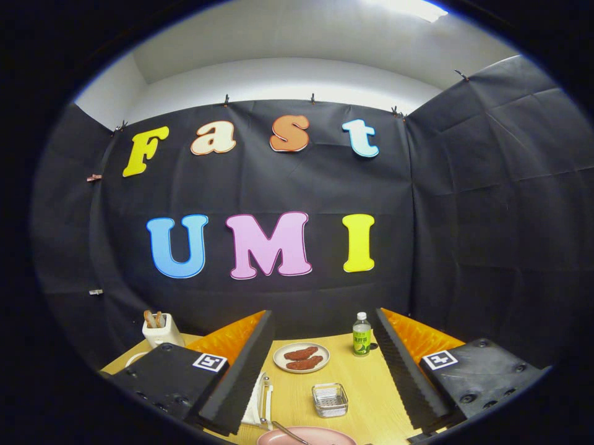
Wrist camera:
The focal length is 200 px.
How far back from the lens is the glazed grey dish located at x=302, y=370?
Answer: 47.4 centimetres
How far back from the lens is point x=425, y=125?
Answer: 80.8 centimetres
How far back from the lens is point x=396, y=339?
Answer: 8.2 centimetres
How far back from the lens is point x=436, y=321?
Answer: 70.9 centimetres
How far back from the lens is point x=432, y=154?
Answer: 79.4 centimetres
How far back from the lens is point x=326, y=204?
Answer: 89.1 centimetres
